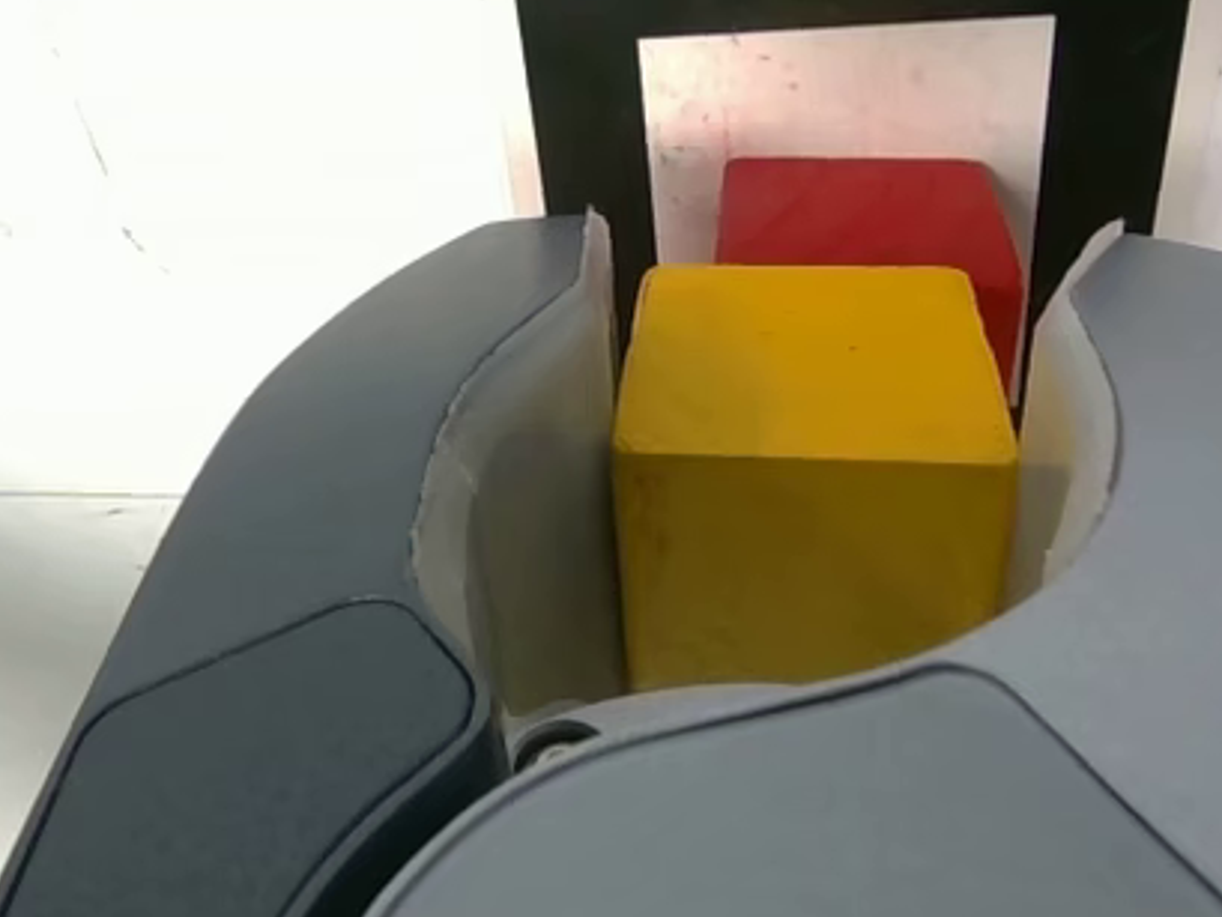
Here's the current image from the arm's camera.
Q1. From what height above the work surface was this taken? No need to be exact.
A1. 7 inches

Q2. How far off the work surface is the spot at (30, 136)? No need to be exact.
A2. 0 inches

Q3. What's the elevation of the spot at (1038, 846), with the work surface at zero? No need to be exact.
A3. 6 inches

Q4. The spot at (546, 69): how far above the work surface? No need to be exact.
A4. 0 inches

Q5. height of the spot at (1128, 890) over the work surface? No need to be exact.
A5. 6 inches

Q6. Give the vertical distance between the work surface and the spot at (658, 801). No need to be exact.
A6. 5 inches

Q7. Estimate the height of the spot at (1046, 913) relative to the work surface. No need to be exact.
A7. 6 inches

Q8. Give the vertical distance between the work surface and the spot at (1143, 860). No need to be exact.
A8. 6 inches

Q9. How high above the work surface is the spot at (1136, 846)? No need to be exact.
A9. 5 inches

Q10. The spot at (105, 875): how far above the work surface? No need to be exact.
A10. 6 inches

